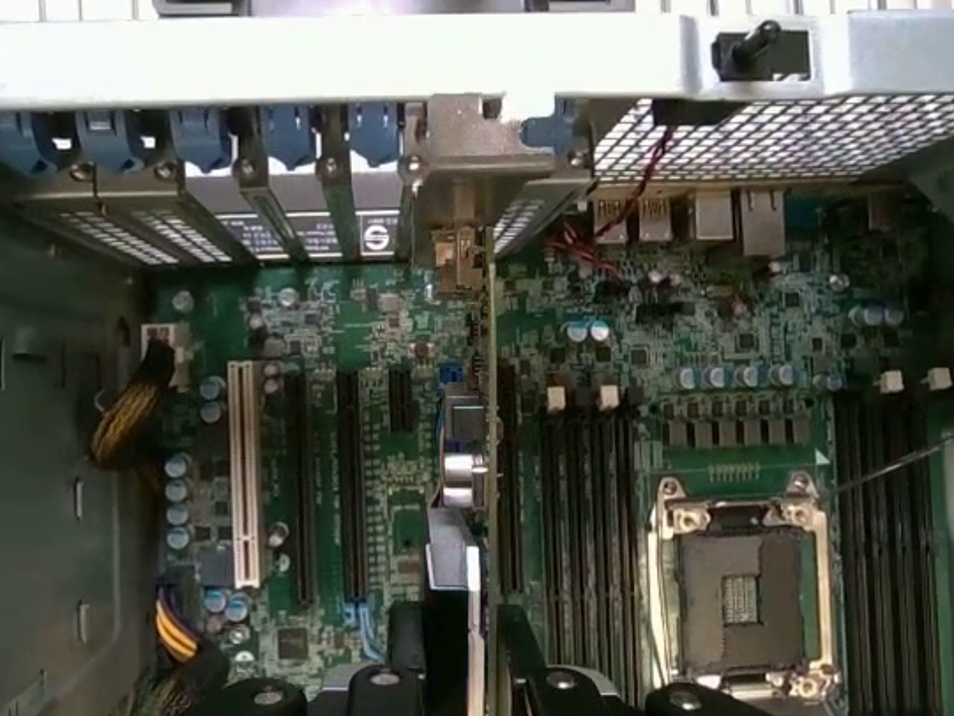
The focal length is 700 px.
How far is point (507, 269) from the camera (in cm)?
28.5
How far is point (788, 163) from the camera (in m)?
0.235
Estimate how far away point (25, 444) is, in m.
0.187
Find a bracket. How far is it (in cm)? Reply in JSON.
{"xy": [461, 142], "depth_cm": 13.1}
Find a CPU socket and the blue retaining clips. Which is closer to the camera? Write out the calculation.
CPU socket: at (741, 584), depth ≈ 28.2 cm
Blue retaining clips: at (198, 133), depth ≈ 15.6 cm
Depths: 15.6 < 28.2
Answer: blue retaining clips
